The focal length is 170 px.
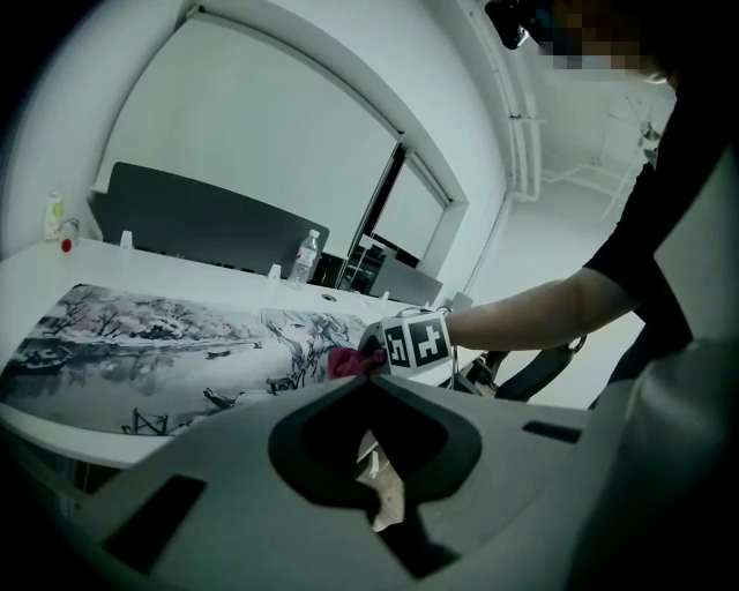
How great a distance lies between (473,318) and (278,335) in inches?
14.81

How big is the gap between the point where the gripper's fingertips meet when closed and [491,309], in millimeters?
219

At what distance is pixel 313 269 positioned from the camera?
0.711 m

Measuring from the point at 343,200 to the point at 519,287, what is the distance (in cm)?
263.0

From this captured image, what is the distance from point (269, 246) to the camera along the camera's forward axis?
0.563m

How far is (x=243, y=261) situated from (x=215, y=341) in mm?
382

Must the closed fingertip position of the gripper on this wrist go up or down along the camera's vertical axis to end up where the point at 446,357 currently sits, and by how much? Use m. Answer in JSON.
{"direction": "down", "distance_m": 0.032}

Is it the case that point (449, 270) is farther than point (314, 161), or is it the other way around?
point (449, 270)

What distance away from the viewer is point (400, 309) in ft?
3.258

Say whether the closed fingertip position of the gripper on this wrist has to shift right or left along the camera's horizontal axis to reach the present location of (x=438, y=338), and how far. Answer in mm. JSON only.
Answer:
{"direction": "right", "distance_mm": 80}

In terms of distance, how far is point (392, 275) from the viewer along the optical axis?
3.369 ft

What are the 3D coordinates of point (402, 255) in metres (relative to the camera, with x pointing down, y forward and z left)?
(-0.330, 1.617, -0.325)

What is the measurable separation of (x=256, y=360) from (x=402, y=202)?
1.267 m

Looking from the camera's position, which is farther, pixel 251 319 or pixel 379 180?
pixel 379 180

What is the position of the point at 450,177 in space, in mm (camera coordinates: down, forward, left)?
(-882, 1145, -643)

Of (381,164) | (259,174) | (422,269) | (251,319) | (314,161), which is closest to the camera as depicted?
(251,319)

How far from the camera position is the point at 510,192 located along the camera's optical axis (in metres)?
2.076

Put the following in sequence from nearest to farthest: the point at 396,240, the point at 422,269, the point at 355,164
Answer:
the point at 355,164 → the point at 396,240 → the point at 422,269

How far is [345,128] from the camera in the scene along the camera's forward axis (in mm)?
673

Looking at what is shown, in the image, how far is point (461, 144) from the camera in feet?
3.354

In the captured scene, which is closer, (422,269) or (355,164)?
(355,164)

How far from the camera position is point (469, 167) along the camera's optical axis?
1197mm

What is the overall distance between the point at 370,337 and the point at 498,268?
2790 mm

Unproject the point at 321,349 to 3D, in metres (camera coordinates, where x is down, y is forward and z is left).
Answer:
(0.133, 0.376, 0.105)

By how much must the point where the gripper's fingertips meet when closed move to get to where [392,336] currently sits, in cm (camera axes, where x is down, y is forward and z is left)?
(0.8, 11.6, -2.4)

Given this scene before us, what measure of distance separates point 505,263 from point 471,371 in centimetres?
186.7

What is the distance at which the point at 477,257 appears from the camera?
2.151m
